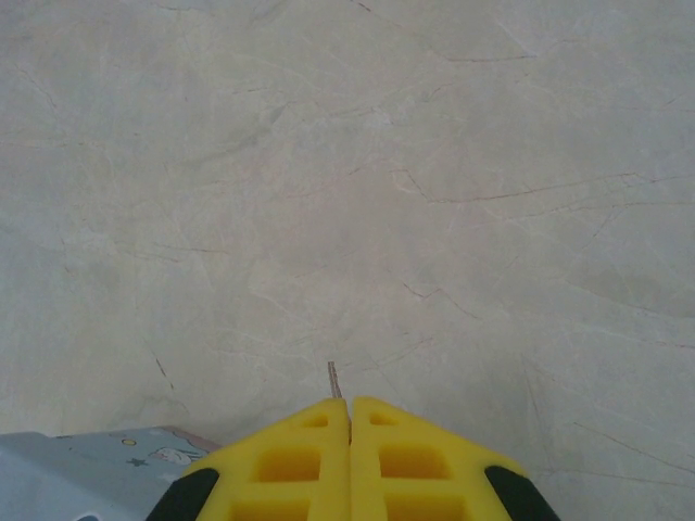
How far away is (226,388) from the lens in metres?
0.183

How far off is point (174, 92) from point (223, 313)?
0.141 m

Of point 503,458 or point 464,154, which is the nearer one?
point 503,458

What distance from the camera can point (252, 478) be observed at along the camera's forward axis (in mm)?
64

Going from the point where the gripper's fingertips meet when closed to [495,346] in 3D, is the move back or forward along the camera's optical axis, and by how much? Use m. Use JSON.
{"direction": "forward", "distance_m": 0.059}

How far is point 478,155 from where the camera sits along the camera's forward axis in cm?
17.5

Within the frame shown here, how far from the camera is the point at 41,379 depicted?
220 mm

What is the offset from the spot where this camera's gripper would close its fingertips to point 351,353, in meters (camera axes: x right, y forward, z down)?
(0.002, 0.076, 0.001)

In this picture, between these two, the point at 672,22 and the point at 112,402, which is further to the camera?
the point at 112,402

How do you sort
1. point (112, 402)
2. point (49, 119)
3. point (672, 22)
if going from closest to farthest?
point (672, 22) < point (112, 402) < point (49, 119)

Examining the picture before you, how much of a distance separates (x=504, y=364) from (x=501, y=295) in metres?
0.025

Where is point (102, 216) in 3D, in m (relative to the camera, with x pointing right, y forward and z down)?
(-0.135, 0.239, -0.026)

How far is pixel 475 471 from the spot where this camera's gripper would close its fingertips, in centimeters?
3.6

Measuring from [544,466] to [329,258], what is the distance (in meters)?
0.109

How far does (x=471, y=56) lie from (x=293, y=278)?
0.415 ft

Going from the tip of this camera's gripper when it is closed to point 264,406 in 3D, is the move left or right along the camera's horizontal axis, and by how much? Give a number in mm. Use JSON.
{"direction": "left", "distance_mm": 34}

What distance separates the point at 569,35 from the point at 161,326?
0.730 ft

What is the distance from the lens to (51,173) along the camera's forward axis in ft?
0.869

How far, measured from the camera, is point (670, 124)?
0.504 feet

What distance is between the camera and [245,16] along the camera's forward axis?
24.6 cm

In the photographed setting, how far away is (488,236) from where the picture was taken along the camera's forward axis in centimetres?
16.4

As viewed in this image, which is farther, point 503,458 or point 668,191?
point 668,191

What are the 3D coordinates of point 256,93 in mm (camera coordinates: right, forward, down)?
(-45, 225, -89)

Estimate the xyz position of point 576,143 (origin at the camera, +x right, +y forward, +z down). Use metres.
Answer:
(0.090, 0.163, -0.046)

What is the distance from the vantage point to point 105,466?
117 mm

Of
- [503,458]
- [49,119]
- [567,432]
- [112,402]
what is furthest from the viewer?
[49,119]

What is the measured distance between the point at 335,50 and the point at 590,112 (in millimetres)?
123
